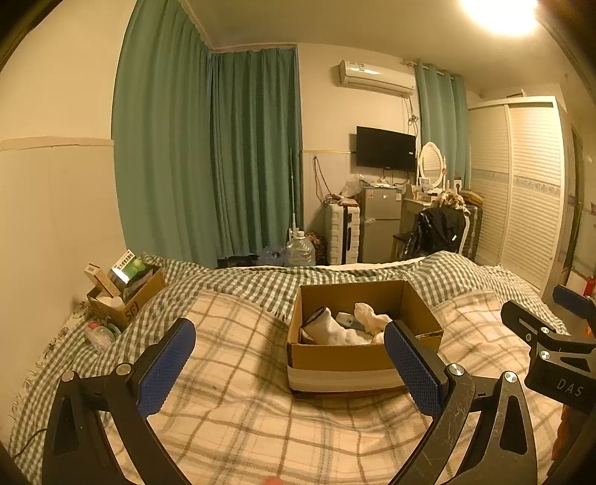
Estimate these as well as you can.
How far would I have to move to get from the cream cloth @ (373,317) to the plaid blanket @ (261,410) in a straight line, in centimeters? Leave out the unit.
22.9

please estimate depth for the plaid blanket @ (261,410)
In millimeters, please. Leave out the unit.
231

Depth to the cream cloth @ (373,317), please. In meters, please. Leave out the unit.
0.354

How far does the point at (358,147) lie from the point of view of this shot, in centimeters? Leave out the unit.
213.0

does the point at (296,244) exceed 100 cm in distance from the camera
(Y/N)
Y

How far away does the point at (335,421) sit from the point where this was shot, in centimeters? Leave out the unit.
24.6

